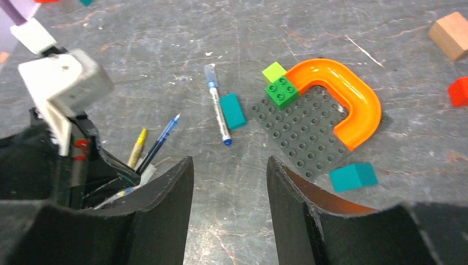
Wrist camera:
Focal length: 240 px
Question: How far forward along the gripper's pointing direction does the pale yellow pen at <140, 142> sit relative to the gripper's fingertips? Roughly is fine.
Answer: roughly 14 centimeters

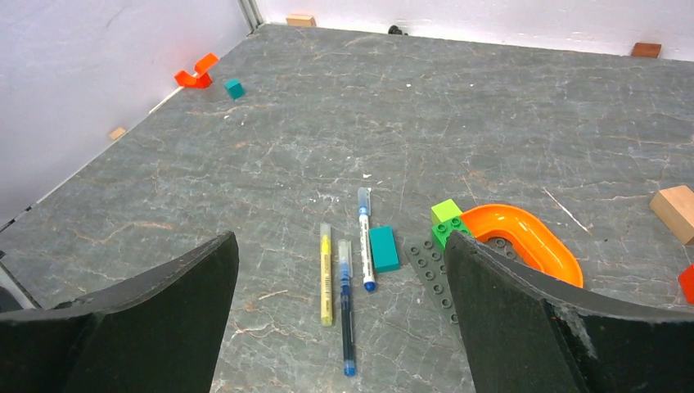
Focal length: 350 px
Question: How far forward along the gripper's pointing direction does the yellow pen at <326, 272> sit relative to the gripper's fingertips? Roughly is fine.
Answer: roughly 9 centimeters

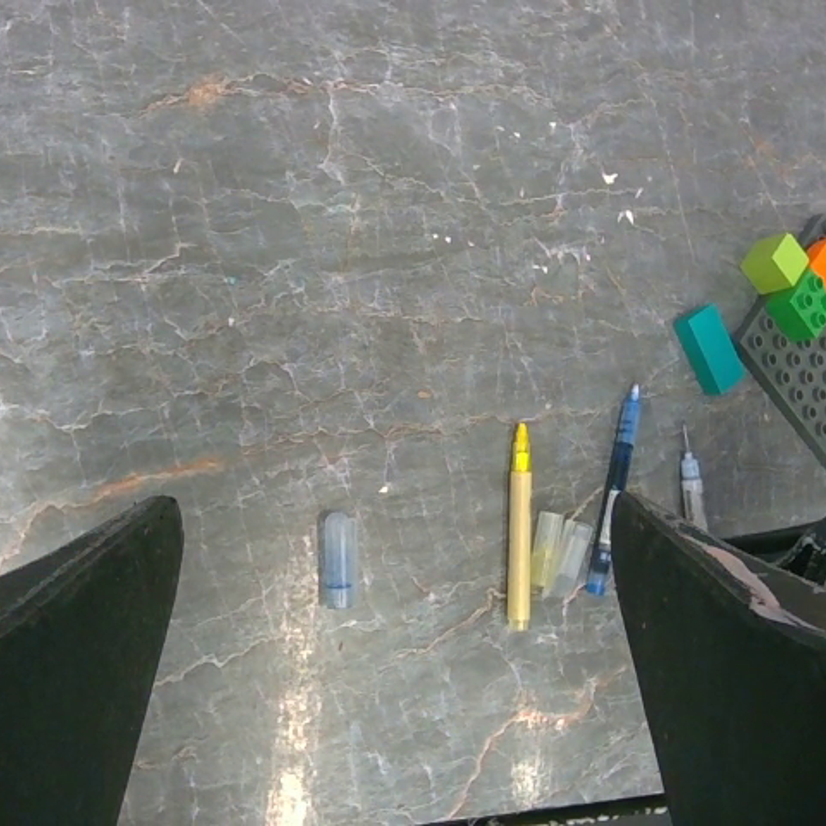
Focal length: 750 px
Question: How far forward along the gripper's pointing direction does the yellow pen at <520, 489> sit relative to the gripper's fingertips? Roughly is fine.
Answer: roughly 13 centimeters

